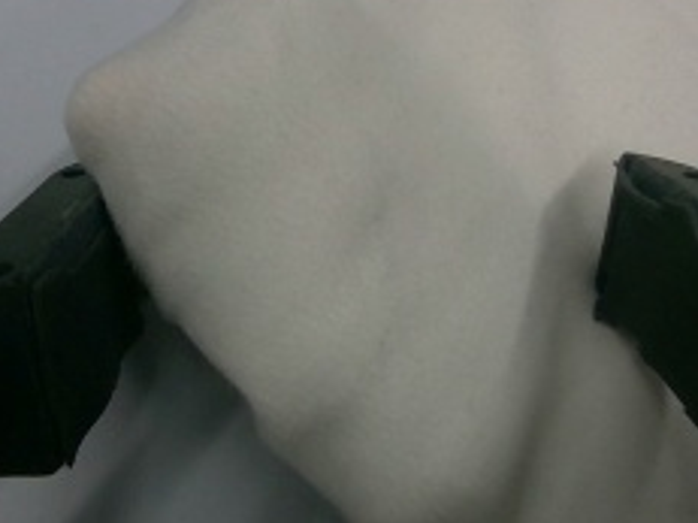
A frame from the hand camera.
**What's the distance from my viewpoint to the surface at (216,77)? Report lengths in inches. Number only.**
3.0

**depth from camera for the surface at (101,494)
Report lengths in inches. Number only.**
3.6

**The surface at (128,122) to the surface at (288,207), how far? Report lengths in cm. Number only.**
2.1

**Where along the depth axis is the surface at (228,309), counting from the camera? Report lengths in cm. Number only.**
7.9

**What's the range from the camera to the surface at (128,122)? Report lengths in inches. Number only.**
2.9

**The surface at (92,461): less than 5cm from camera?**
Nope

